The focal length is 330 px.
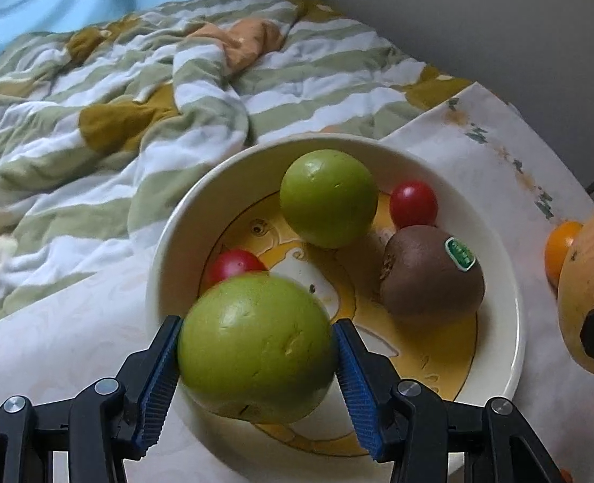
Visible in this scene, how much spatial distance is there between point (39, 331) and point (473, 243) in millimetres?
271

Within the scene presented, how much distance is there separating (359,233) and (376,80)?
59.7 centimetres

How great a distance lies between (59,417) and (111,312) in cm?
11.2

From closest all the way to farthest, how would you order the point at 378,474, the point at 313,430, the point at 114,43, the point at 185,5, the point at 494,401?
the point at 494,401 → the point at 378,474 → the point at 313,430 → the point at 114,43 → the point at 185,5

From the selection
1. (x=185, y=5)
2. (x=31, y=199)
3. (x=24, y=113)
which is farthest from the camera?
(x=185, y=5)

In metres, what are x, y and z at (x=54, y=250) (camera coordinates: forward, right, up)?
(0.343, -0.313, -0.013)

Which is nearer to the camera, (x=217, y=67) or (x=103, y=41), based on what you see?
(x=217, y=67)

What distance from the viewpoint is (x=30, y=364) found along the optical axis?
0.432ft

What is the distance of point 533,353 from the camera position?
0.575 feet

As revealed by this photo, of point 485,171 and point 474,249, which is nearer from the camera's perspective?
point 474,249

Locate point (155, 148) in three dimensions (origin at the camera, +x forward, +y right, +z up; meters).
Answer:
(0.403, -0.188, 0.127)

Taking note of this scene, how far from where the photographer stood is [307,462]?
119mm

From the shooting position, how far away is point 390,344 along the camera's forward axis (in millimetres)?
165

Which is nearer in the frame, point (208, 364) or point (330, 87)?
point (208, 364)

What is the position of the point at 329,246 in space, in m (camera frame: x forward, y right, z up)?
(0.172, 0.017, -0.003)

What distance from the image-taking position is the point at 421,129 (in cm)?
29.1

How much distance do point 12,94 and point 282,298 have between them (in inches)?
31.29

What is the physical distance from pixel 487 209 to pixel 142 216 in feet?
1.17

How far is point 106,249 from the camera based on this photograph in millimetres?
354

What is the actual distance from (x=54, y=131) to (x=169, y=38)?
37.0 centimetres

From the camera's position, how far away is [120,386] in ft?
0.22

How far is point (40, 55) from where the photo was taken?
55.1 centimetres

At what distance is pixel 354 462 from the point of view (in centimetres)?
12.4
